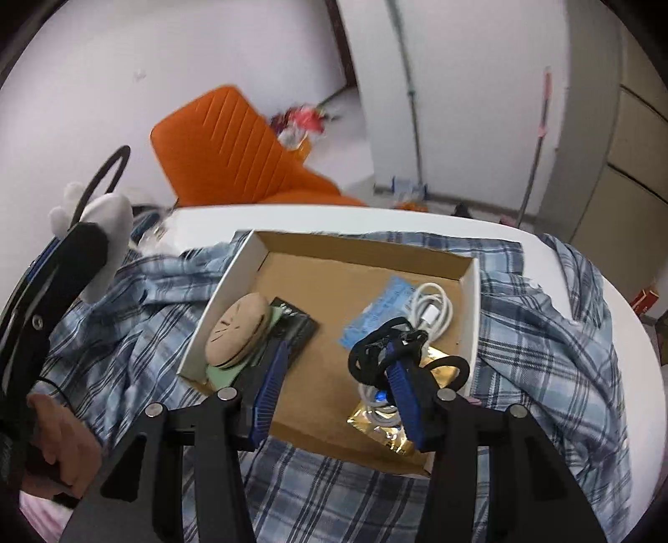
* **distance from the cardboard box near (363, 251) to the tan round cushion near (238, 330) (centimetres):** 14.0
* **camera-to-plaid cloth near (125, 334) distance (centimetres):** 28.5
* **farthest of the tan round cushion near (238, 330) and the cardboard box near (363, 251):** cardboard box
* **point (181, 414) vs point (413, 72) closest:** point (181, 414)
* **distance between point (413, 72) and the plaid cloth near (125, 334) (centimetres):** 126.8
* **depth to point (347, 216) (centimetres):** 33.7
* **point (536, 378) observed depth (centimetres):** 14.5
* **point (181, 414) ↔ point (437, 414) distance (centimetres):** 8.3
